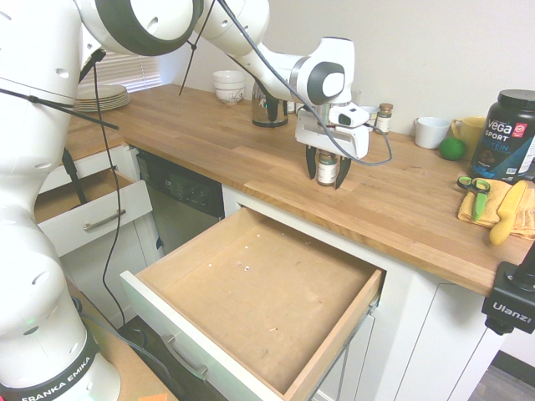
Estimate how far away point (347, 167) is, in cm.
80.4
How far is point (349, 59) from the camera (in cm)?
68.3
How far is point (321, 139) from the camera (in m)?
0.804
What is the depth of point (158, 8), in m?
0.317
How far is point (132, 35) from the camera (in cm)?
32.6
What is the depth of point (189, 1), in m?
0.340
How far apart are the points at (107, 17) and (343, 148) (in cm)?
56.0
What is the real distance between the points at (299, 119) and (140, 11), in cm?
55.6
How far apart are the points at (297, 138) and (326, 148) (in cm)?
9.5
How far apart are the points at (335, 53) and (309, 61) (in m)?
0.065
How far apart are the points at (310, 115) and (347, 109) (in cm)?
10.7
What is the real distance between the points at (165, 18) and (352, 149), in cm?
52.1
